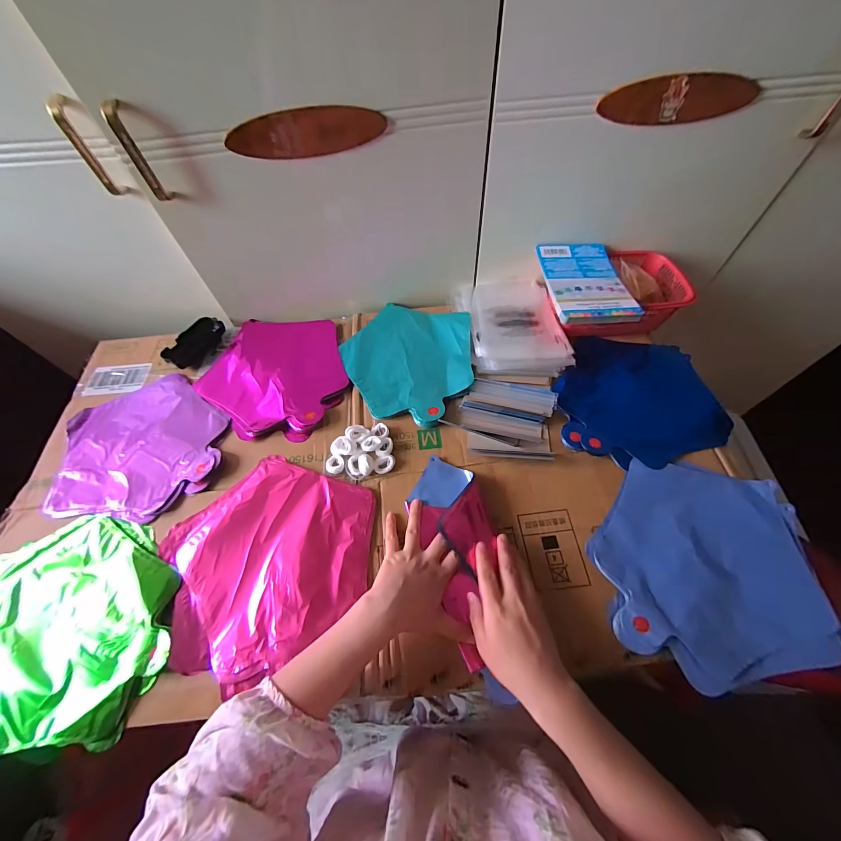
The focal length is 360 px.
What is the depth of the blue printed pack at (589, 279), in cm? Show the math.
Opposite edges: (535, 247), (643, 315)
Real size ≈ 20.0 cm
Size in the image = √((643 - 535)² + (315 - 247)²) = 128 px
Depth = focal length · real size / size in the image = 360 · 20.0 / 128 = 56.2 cm
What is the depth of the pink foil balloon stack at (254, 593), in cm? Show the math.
Opposite edges: (168, 660), (376, 504)
Real size ≈ 31.4 cm
Size in the image = √((376 - 168)² + (660 - 504)²) = 260 px
Depth = focal length · real size / size in the image = 360 · 31.4 / 260 = 43.5 cm
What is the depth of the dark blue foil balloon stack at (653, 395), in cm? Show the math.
Opposite edges: (557, 407), (722, 407)
Real size ≈ 24.4 cm
Size in the image = 722 - 557 = 165 px
Depth = focal length · real size / size in the image = 360 · 24.4 / 165 = 53.2 cm
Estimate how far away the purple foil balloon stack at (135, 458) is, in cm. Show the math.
Opposite edges: (43, 503), (229, 424)
Real size ≈ 29.4 cm
Size in the image = √((229 - 43)² + (503 - 424)²) = 202 px
Depth = focal length · real size / size in the image = 360 · 29.4 / 202 = 52.4 cm
